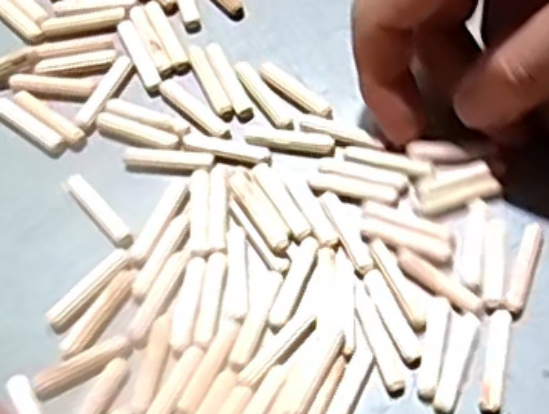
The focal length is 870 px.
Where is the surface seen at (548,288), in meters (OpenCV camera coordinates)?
(0.083, 0.025, 0.259)

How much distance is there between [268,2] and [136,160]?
0.077m

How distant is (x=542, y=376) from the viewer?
250 mm

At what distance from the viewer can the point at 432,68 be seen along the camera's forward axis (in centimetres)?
27.7

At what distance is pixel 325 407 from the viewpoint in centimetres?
24.8

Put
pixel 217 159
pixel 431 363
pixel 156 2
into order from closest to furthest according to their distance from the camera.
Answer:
pixel 431 363, pixel 217 159, pixel 156 2

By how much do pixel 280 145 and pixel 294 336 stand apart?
6.5 centimetres

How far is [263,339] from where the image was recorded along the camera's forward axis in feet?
0.854

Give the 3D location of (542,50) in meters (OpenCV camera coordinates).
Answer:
(0.072, -0.042, 0.228)

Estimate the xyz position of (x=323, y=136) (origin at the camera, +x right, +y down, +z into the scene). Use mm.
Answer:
(16, -23, 286)

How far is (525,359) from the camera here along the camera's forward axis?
253 millimetres

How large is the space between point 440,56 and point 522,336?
3.55 inches

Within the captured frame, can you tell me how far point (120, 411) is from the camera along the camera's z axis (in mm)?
255

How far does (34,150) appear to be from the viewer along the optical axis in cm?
29.7

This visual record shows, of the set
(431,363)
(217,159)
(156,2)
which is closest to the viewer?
(431,363)

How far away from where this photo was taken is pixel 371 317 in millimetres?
257

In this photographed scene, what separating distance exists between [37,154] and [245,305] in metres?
0.090

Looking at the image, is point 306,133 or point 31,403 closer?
point 31,403

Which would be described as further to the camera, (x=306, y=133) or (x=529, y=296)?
(x=306, y=133)

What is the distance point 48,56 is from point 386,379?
160mm

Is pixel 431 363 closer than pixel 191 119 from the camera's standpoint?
Yes

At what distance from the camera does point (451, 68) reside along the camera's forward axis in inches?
10.78

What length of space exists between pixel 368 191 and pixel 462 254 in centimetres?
3.6
